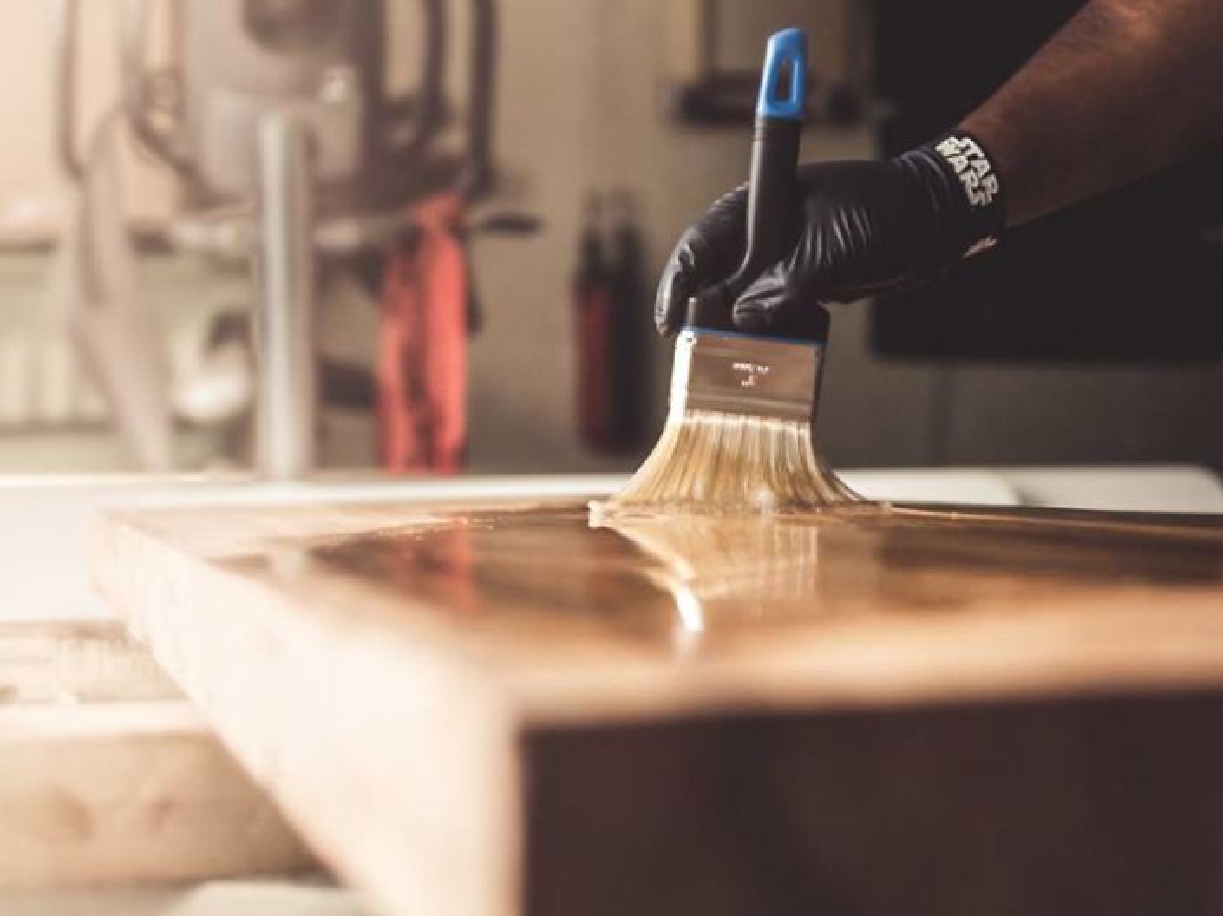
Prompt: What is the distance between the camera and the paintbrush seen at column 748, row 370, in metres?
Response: It's roughly 1.245m from the lens.

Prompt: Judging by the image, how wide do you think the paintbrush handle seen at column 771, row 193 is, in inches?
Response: I'd put it at 1.0in.

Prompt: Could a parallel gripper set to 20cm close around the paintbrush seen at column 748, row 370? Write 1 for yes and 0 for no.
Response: 1

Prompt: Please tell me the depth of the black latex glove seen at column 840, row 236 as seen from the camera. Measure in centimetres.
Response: Roughly 132.4cm from the viewpoint.

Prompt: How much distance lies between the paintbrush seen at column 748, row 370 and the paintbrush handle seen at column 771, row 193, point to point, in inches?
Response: Looks like 3.9in.

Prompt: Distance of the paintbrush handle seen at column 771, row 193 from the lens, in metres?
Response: I'd estimate 1.276m.

